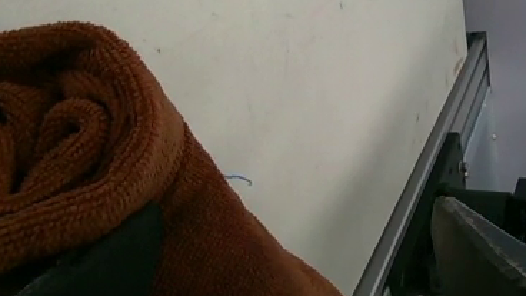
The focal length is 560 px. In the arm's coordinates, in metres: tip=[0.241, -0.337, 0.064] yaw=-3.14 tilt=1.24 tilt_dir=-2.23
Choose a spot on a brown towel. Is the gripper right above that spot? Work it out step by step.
Brown towel: pixel (19, 148)
Spot straight below the gripper: (131, 192)
Gap right in the picture ~ -0.056 m
Gap up in the picture ~ 0.018 m
Picture right, in the arm's axes = (cos(yaw), sin(yaw)) = (cos(-3.14), sin(-3.14)) = (-1.000, -0.002)
Picture up, in the arm's axes = (-sin(yaw), cos(yaw)) = (0.002, -1.000)
Move = gap right * picture right + gap up * picture up = -0.056 * (-1.000, -0.002) + 0.018 * (0.002, -1.000) = (0.056, -0.018) m
New position = tip + move = (0.241, -0.337) + (0.056, -0.018) = (0.297, -0.355) m
Length of the move = sqrt(0.056**2 + (-0.018)**2) = 0.059 m
Lined up (within 0.02 m)? 0.059 >= 0.02, so no
